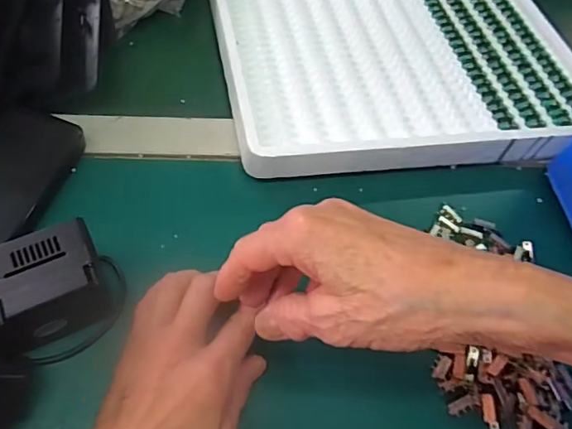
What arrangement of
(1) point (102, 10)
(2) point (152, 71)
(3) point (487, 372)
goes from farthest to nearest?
(2) point (152, 71)
(1) point (102, 10)
(3) point (487, 372)

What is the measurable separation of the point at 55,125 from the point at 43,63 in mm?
53

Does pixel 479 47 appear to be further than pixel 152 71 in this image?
Yes

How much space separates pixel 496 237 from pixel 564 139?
0.100 meters

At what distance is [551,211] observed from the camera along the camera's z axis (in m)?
0.453

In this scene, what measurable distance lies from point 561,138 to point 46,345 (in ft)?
1.374

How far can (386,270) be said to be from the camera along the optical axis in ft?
0.719

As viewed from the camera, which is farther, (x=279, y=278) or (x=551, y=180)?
(x=551, y=180)

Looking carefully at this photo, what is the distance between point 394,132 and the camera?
0.439m

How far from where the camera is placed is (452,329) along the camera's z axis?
211 millimetres

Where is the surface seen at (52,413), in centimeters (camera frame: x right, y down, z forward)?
(-14.4, 12.2, 31.0)

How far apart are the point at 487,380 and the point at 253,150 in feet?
0.702

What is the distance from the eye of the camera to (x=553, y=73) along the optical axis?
508 mm

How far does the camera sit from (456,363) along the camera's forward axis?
371 millimetres

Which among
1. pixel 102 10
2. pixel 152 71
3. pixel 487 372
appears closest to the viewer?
pixel 487 372

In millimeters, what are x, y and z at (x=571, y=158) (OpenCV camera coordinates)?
(221, -48, 443)

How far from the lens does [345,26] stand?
0.502 meters

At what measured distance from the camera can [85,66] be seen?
0.394 meters

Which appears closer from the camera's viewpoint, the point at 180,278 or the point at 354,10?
the point at 180,278

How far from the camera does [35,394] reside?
311 mm

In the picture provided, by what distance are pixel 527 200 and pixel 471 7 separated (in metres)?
0.216

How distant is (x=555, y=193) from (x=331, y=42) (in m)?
0.227

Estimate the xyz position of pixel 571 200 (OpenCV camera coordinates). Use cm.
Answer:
(21.8, -1.5, 44.3)
